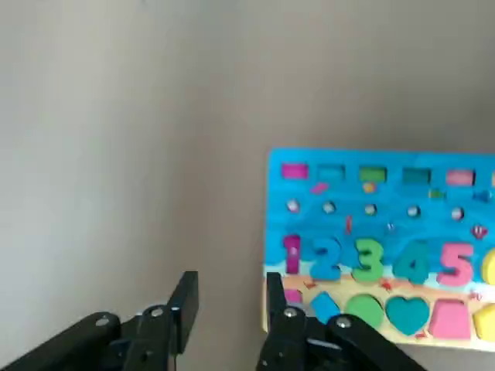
<question>to point at the teal heart located at [407, 315] how must the gripper move in left right and up down
Measure in cm.</question>
<answer>15.4 cm to the right / 8.1 cm down.</answer>
<question>How far is the teal heart located at [407, 315] beyond where the jaws currently end, along the gripper axis? Measure in cm.</question>
<answer>11.3 cm.</answer>
<question>how about the green circle located at [365, 311], up or down from the gripper axis in the gripper cam?</question>
<answer>Down.</answer>
<question>Is the green circle located at [365, 311] leftward or rightward of the gripper?</question>
<answer>Right.</answer>
<question>How much does the wrist need to advance for the fingertips to be even with the green circle located at [365, 311]? Measure in cm.</question>
<answer>11.6 cm.</answer>
